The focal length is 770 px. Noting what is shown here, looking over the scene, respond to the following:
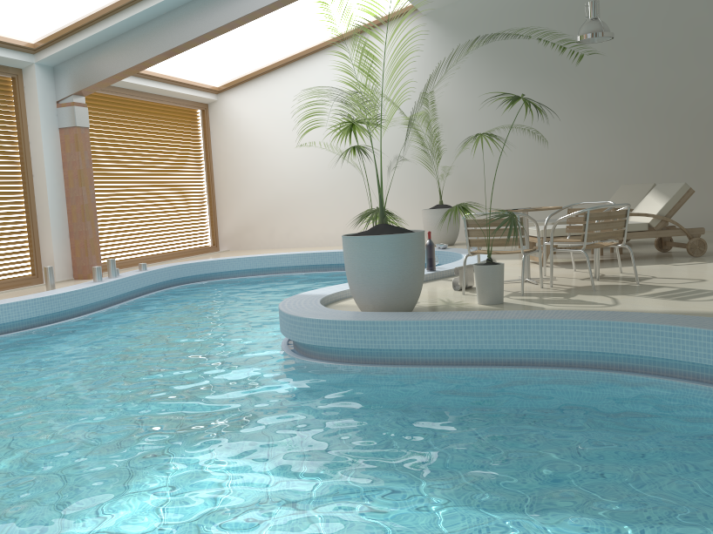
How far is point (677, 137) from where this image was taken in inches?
515

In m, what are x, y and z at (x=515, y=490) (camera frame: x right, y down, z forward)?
(0.63, 0.89, 3.10)

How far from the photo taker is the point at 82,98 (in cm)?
1101

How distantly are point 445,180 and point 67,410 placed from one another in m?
10.5

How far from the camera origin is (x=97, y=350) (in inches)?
265

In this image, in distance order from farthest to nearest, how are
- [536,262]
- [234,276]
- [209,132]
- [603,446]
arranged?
1. [209,132]
2. [234,276]
3. [536,262]
4. [603,446]

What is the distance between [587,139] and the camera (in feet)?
44.3

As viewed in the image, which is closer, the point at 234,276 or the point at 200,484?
the point at 200,484

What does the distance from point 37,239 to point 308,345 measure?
6.42 m

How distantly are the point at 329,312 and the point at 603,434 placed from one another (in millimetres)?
2612

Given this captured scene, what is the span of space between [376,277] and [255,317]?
8.48 ft

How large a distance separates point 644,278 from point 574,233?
5.43ft

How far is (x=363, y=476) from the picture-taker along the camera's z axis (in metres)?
3.35

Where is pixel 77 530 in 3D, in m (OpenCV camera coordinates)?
(-1.07, 1.01, 2.92)

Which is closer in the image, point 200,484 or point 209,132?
point 200,484

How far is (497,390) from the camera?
464cm

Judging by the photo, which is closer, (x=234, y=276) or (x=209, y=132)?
(x=234, y=276)

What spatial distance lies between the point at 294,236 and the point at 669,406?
11652 mm

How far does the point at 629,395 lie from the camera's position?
440 cm

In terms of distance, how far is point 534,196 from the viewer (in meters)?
13.9

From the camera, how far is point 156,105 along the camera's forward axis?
14.2 m

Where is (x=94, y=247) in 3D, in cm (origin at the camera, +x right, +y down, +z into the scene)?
(-383, -28, 1114)

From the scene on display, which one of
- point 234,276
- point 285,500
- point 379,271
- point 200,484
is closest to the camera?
point 285,500
